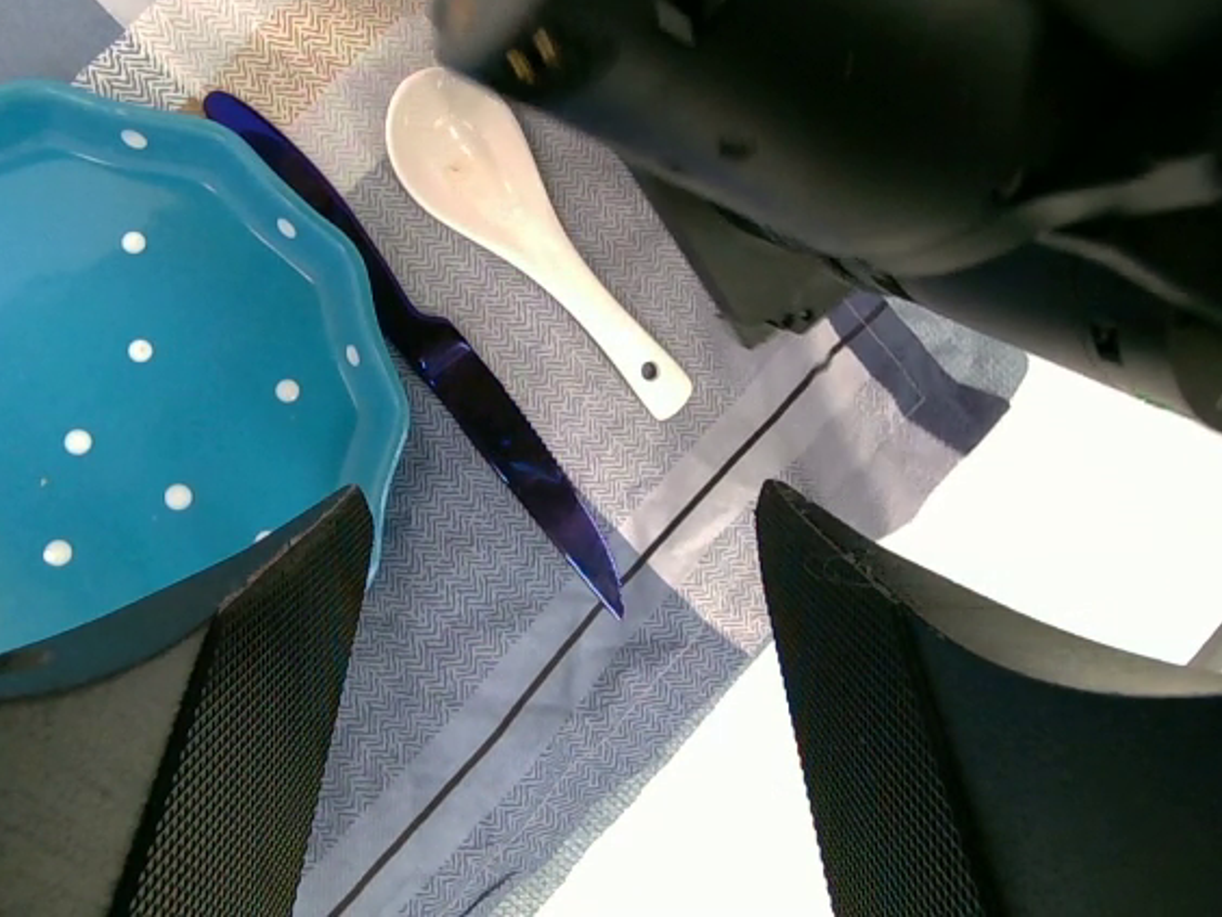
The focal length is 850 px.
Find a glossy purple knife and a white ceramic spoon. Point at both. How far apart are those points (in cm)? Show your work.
Glossy purple knife: pixel (425, 341), depth: about 26.2 cm
White ceramic spoon: pixel (460, 152), depth: about 26.6 cm
Gap across the image: about 6.0 cm
Depth gap = 26.6 - 26.2 = 0.4 cm
Straight-line distance = sqrt(gap across the image^2 + depth gap^2) = sqrt(6.0^2 + 0.4^2) = 6.0 cm
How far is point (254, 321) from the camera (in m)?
0.25
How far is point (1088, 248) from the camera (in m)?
0.10
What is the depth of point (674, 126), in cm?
7.9
